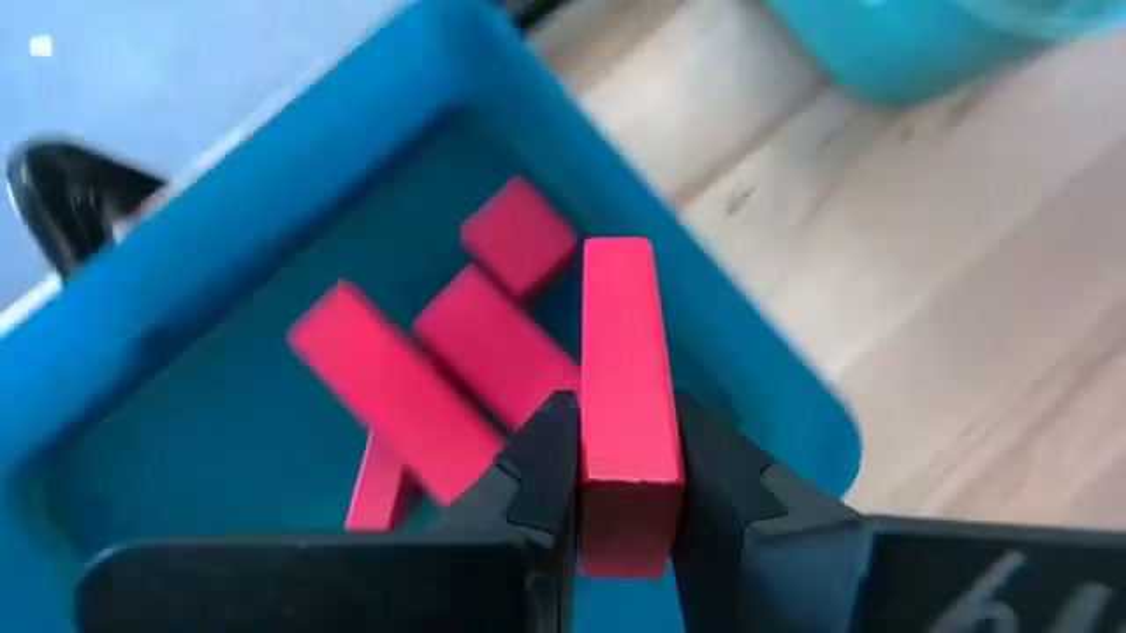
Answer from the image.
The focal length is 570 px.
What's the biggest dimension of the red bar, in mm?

62 millimeters.

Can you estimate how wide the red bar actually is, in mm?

14 millimeters.

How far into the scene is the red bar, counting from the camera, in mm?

90 millimeters.

